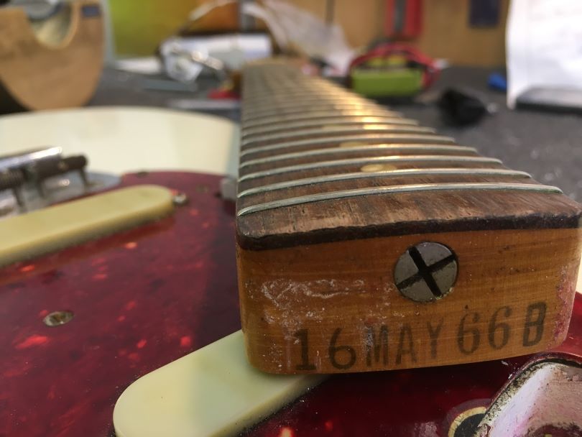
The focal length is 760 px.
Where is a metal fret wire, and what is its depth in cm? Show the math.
Pixel: (397, 189)
Edges: (236, 215), (558, 189)
Span in the image = sqrt((558 - 236)**2 + (215 - 189)**2) = 323 px
Physical span ~ 5.4 cm
Depth = focal length * physical span / span in the image = 760 * 5.4 / 323 = 12.7 cm
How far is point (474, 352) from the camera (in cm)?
12.5
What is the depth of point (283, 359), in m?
0.123
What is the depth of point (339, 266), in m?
0.116
